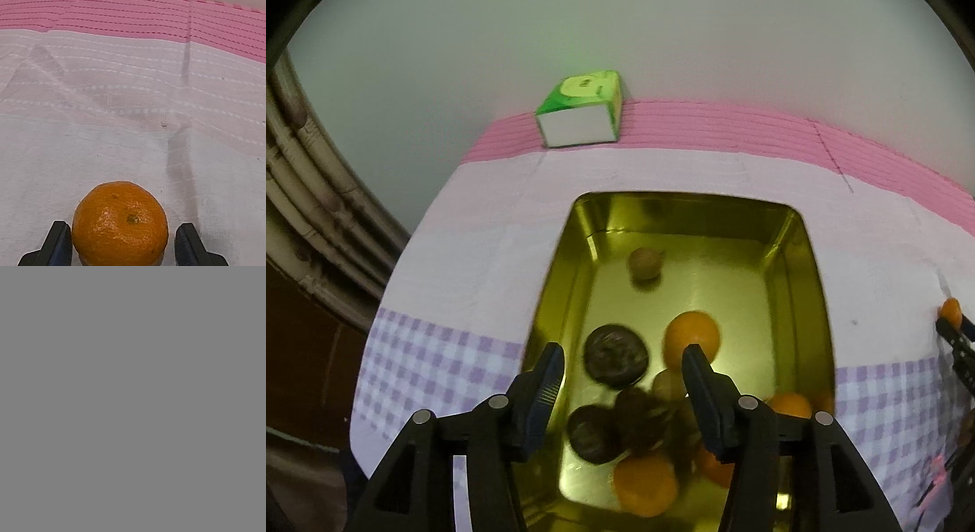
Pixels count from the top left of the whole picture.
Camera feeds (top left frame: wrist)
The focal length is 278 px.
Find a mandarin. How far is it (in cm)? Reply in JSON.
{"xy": [120, 228], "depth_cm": 9.8}
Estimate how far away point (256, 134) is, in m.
0.165
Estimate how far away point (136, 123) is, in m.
0.169
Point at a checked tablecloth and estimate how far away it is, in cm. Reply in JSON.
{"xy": [259, 133], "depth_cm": 16.5}
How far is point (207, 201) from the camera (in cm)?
13.4
